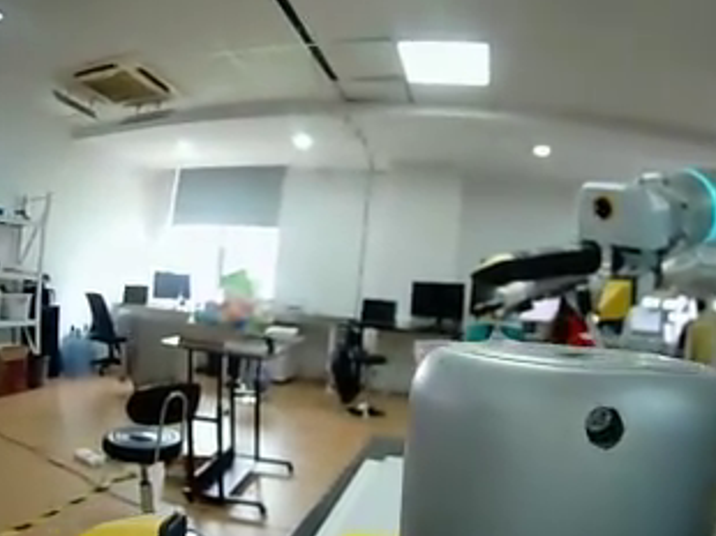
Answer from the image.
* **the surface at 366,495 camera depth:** 473 mm.
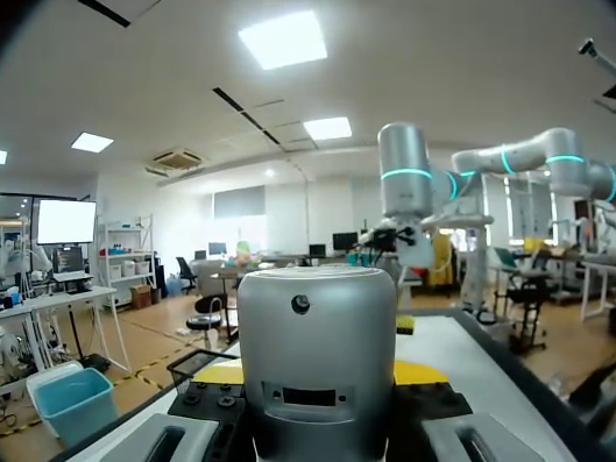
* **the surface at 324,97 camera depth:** 2528 mm.
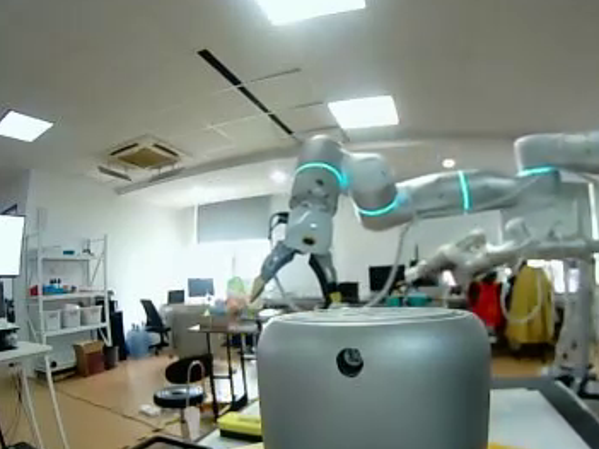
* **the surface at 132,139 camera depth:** 3714 mm.
